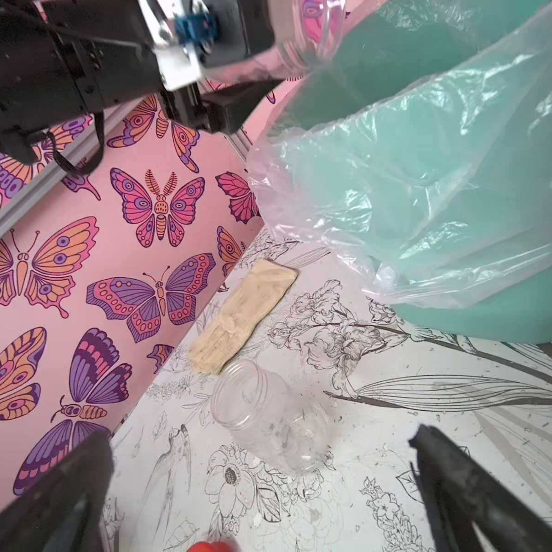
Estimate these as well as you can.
How far to the side of the end effector does the jar at (277,424) lie? Give it in centimetres.
Right by 1.2 centimeters

Along the approach axis only, how far from the fingertips to the jar at (277,424)? Give it in centimetres.
Around 13.9 centimeters

